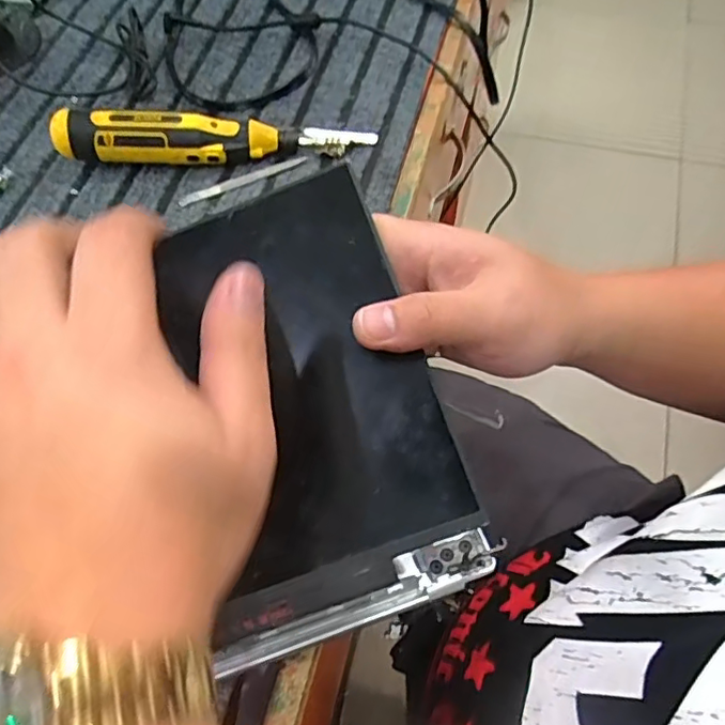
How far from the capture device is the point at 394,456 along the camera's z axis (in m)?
0.292

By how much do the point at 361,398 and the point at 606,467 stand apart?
1.160 feet

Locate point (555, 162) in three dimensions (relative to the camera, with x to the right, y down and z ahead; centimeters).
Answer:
(50.7, -51.9, 174.5)

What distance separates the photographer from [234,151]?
0.487 meters

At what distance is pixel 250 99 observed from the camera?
0.550m

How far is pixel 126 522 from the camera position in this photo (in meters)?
0.162

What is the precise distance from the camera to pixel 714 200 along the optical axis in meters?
1.582

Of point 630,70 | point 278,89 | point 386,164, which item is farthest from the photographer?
point 630,70

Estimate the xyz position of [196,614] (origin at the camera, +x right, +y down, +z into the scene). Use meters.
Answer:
(-0.047, 0.071, 0.168)

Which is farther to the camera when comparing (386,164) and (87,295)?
(386,164)

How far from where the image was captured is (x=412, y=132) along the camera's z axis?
0.527 meters

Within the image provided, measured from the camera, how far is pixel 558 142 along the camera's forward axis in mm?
1666

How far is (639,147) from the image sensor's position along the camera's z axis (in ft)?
5.382

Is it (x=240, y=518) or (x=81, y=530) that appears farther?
(x=240, y=518)

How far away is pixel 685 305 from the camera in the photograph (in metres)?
0.331

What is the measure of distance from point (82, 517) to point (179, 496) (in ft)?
0.082

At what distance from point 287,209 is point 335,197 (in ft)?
0.078

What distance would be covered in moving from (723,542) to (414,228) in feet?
0.650

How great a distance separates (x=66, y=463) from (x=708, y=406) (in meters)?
0.350

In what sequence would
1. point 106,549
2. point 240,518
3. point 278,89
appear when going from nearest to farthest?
point 106,549 → point 240,518 → point 278,89

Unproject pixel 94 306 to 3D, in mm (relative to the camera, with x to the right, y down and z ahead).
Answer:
(-80, -16, 190)

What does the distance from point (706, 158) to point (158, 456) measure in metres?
1.739

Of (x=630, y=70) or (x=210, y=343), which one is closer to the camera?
(x=210, y=343)
